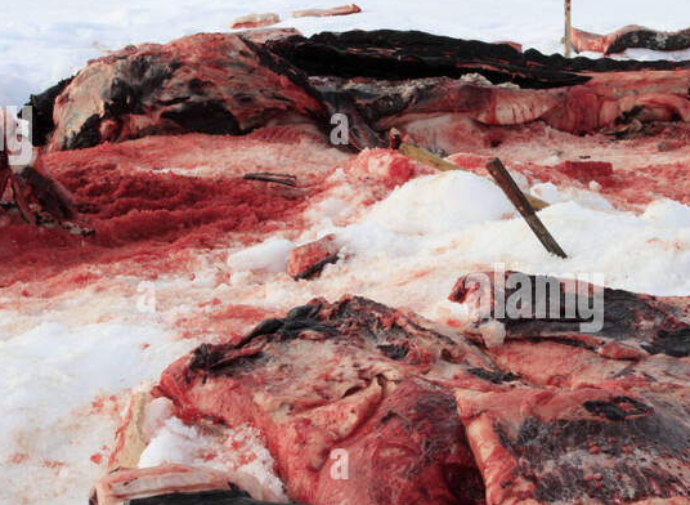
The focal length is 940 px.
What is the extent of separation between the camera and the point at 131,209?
22.9 ft

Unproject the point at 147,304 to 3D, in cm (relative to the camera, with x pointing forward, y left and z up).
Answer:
(488, 94, -27)

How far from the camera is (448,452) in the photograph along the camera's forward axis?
293 cm

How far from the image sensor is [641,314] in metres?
3.82

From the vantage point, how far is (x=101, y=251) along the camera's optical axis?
632 cm

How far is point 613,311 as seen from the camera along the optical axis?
3.89 meters

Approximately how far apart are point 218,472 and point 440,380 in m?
0.83

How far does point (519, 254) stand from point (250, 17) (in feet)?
41.7

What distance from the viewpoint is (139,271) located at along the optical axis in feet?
18.4

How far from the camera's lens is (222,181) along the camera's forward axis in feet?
24.0

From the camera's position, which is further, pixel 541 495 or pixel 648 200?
pixel 648 200

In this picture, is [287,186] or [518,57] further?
[518,57]

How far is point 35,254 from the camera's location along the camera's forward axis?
6.27 meters

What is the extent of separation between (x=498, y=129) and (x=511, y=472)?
21.4 feet

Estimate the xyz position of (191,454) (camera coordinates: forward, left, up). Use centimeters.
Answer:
(333, 52, -69)

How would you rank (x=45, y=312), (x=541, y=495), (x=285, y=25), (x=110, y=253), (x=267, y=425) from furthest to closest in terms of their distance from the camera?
1. (x=285, y=25)
2. (x=110, y=253)
3. (x=45, y=312)
4. (x=267, y=425)
5. (x=541, y=495)

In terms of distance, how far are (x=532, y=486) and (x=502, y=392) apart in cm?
52

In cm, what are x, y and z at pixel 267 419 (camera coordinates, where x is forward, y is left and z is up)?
(331, 26, -58)

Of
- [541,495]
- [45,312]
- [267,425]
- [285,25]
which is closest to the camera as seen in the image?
[541,495]

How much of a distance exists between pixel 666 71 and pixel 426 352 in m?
6.64

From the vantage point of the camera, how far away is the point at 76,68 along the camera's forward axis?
42.6ft

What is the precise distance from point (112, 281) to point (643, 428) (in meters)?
3.37
